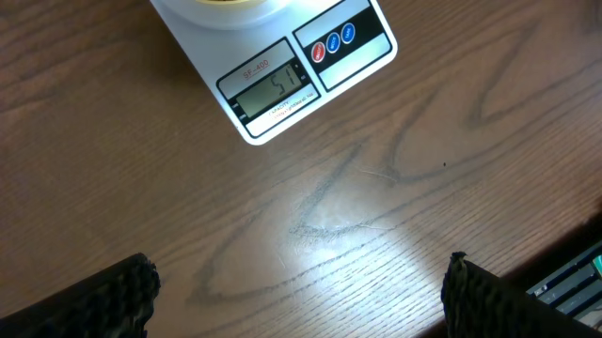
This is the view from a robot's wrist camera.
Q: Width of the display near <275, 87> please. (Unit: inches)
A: roughly 0.8 in
